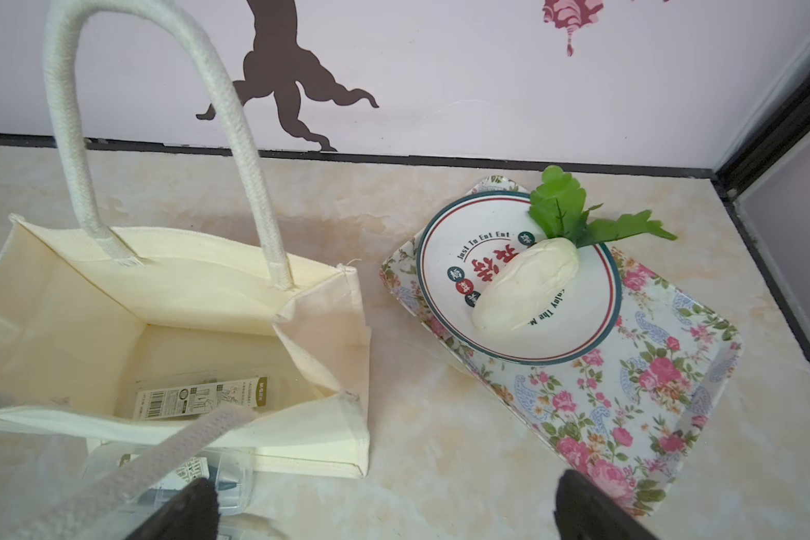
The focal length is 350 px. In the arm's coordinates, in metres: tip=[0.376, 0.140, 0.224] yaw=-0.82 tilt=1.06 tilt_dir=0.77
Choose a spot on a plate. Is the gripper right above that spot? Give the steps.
Plate: at (585, 301)
Going straight down, the gripper lands at: (396, 532)
Offset right in the picture ≈ 0.189 m
Offset up in the picture ≈ 0.181 m
Picture right, in the arm's axes = (cos(yaw), sin(yaw)) = (cos(-0.82), sin(-0.82)) = (0.682, -0.731)
Picture up, in the arm's axes = (-sin(yaw), cos(yaw)) = (0.731, 0.682)
Move = offset right × picture right + offset up × picture up = 0.189 × (0.682, -0.731) + 0.181 × (0.731, 0.682) = (0.261, -0.015) m
New position = tip + move = (0.376, 0.140) + (0.261, -0.015) = (0.637, 0.125) m
Length of the move = √(0.261² + (-0.015)²) = 0.261 m
Lined up (within 0.02 m)? 0.261 ≥ 0.02, so no
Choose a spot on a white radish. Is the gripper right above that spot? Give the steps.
White radish: at (525, 290)
Going straight down, the gripper lands at: (396, 532)
Offset right in the picture ≈ 0.117 m
Offset up in the picture ≈ 0.169 m
Picture right, in the arm's axes = (cos(yaw), sin(yaw)) = (cos(-0.82), sin(-0.82)) = (0.682, -0.731)
Picture up, in the arm's axes = (-sin(yaw), cos(yaw)) = (0.731, 0.682)
Move = offset right × picture right + offset up × picture up = 0.117 × (0.682, -0.731) + 0.169 × (0.731, 0.682) = (0.203, 0.030) m
New position = tip + move = (0.376, 0.140) + (0.203, 0.030) = (0.579, 0.170) m
Length of the move = √(0.203² + 0.030²) = 0.205 m
Lined up (within 0.02 m)? 0.205 ≥ 0.02, so no
